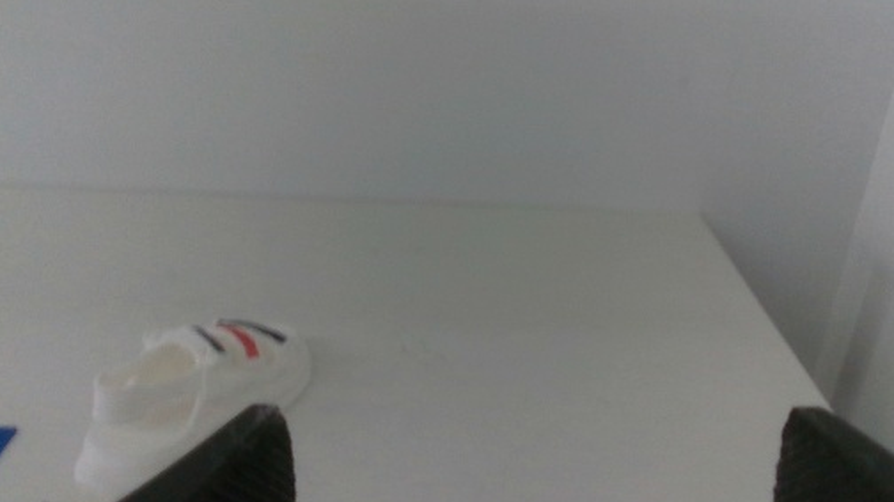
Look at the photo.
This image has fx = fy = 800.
<question>Give me the fingertip distance to the white sneaker. No need to be exact.</question>
<answer>approximately 0.30 metres</answer>
